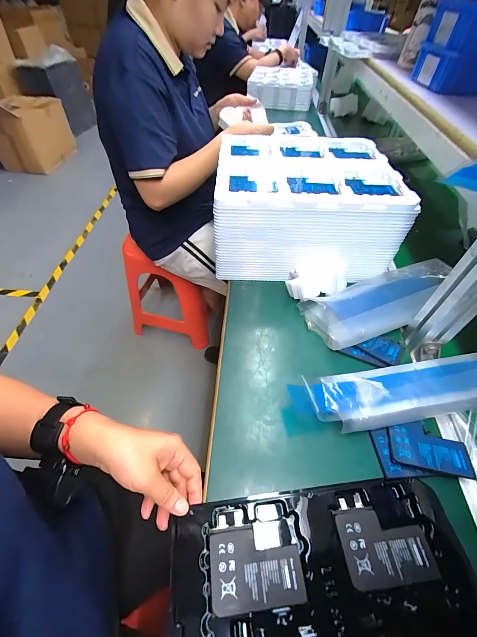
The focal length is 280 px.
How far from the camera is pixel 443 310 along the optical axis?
374 millimetres

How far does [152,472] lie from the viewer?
28.3 cm

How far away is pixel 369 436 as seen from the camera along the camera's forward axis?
35.7 cm

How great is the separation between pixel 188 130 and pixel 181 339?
879 mm

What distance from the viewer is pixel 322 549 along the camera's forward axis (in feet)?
0.925

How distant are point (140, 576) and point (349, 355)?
1.409ft

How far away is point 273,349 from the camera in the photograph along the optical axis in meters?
0.437

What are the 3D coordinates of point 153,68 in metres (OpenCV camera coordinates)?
(-0.166, -0.485, 0.543)

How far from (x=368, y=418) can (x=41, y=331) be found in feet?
4.899

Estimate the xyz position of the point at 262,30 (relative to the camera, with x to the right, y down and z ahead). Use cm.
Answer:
(16.1, -191.5, 185.6)

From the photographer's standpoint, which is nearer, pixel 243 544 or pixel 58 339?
pixel 243 544

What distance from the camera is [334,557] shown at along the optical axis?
11.01 inches

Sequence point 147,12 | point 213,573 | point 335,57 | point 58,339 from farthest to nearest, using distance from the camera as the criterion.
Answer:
point 58,339
point 335,57
point 147,12
point 213,573

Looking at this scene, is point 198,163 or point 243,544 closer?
point 243,544

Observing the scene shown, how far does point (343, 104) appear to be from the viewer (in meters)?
1.146

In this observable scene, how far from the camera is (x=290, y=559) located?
27.8 cm

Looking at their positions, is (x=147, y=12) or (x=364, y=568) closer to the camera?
(x=364, y=568)

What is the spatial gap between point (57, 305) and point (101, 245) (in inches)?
19.08

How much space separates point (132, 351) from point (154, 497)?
1.168m

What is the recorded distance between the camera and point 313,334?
45.2 centimetres

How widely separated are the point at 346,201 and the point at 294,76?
107.3 centimetres

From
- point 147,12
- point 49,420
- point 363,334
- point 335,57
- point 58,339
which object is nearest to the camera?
point 49,420

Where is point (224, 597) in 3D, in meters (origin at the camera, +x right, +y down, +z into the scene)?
(-0.013, 0.260, 0.261)
